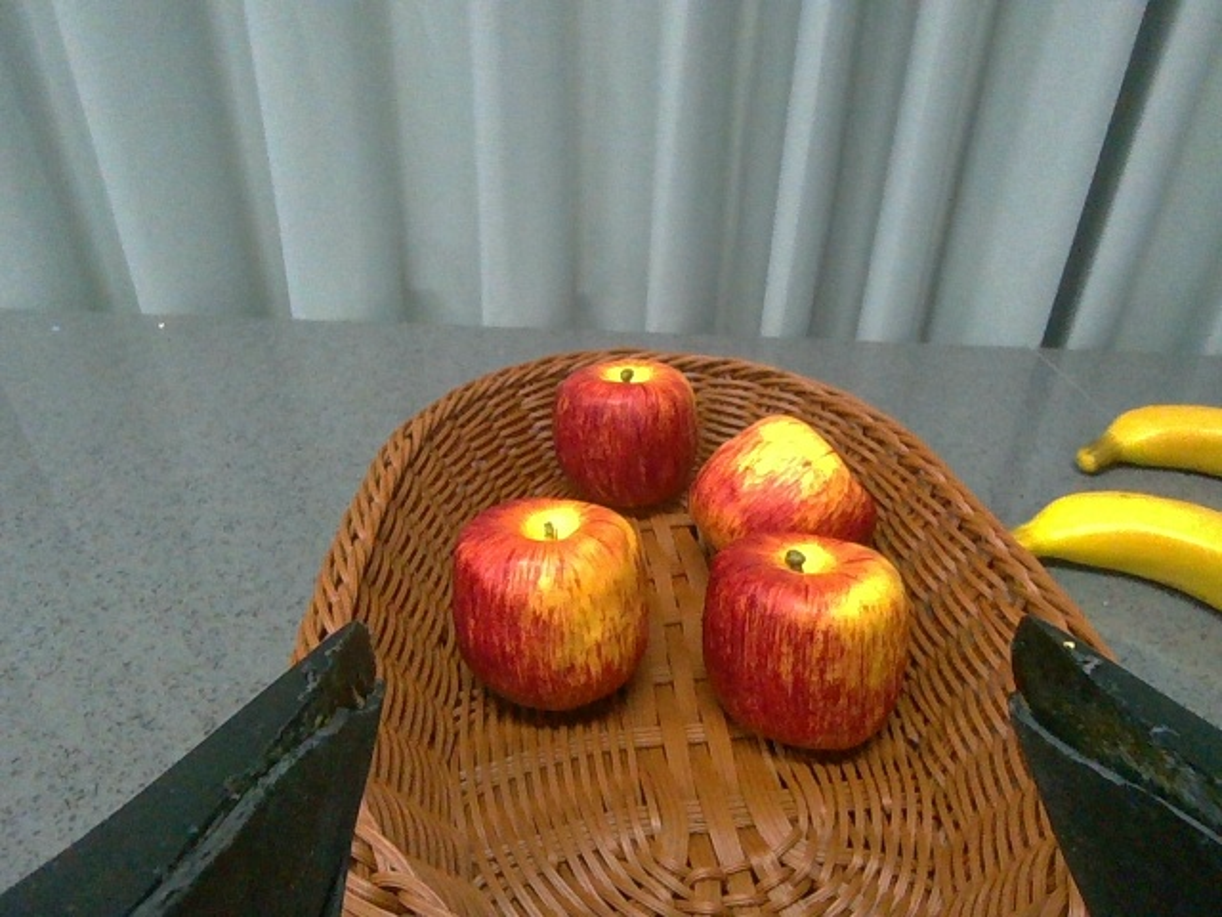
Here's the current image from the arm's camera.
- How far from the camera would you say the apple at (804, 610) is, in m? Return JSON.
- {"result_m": 0.227}
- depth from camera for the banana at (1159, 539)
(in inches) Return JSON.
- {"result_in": 13.9}
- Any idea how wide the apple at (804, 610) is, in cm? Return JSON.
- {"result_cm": 6.4}
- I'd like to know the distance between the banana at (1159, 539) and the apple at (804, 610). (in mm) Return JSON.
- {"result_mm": 236}
